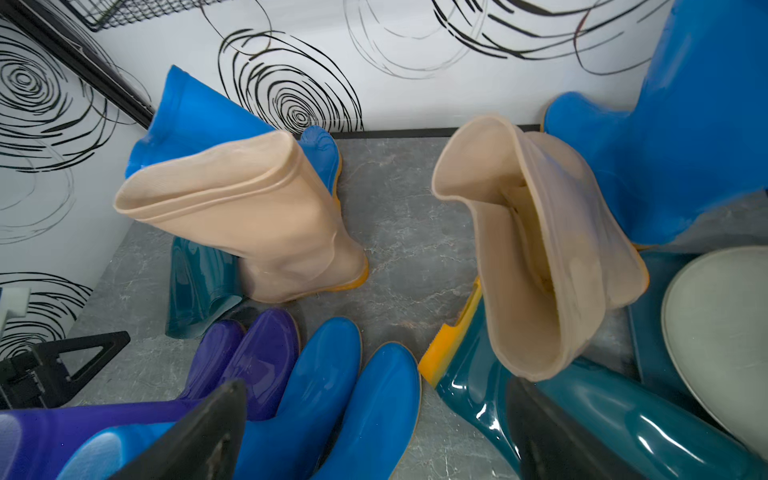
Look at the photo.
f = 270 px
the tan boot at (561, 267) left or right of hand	right
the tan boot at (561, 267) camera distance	14 cm
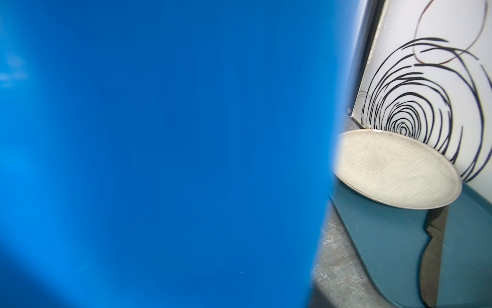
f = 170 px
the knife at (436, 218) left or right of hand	right
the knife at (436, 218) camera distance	26 cm
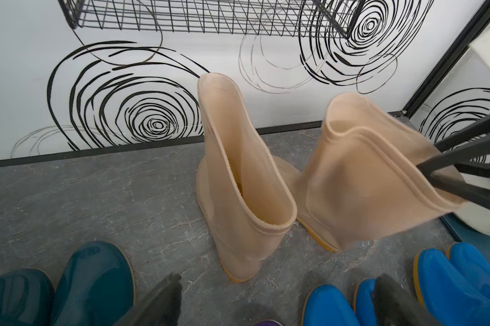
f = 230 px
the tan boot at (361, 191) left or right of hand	right
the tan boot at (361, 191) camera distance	26 cm
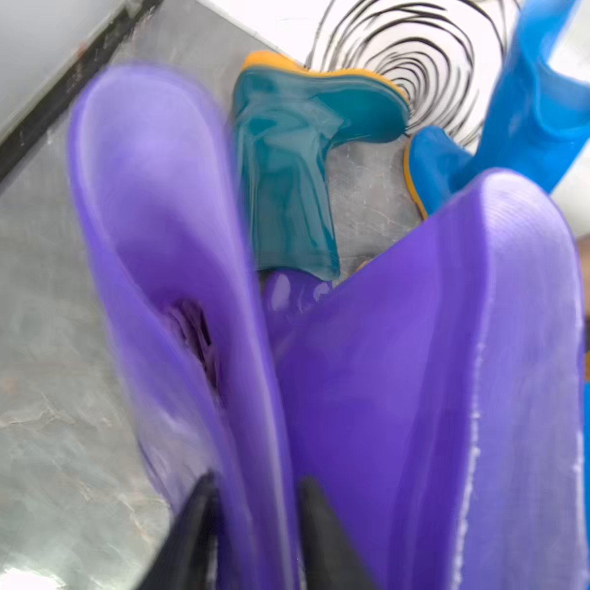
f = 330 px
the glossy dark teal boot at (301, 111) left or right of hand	right
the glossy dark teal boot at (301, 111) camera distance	40 cm
